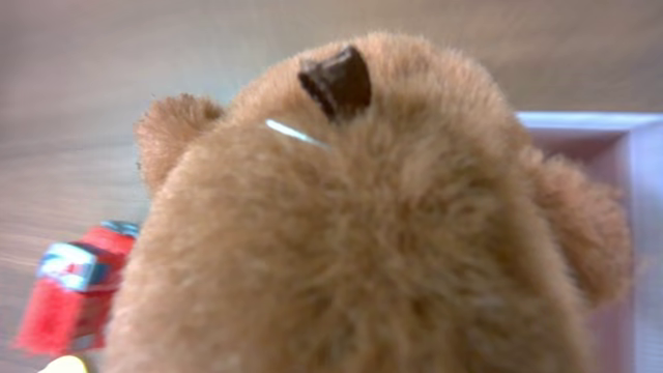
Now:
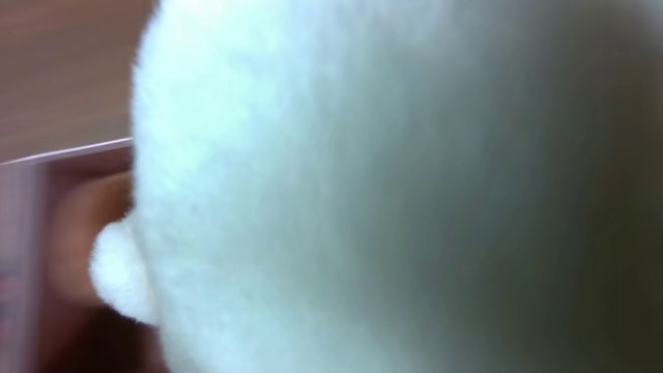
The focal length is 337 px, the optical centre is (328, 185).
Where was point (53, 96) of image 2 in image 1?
[223, 35]
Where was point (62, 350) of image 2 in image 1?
out of view
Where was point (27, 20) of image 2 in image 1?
out of view
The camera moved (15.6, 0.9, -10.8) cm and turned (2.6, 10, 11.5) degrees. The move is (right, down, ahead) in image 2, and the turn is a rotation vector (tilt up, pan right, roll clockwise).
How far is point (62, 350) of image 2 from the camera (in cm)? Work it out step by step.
Match in image 1: out of view, so can't triangulate
Estimated depth ≈ 28.0 cm
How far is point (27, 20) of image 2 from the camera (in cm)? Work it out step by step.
Match in image 1: out of view, so can't triangulate
Estimated depth ≈ 42.9 cm
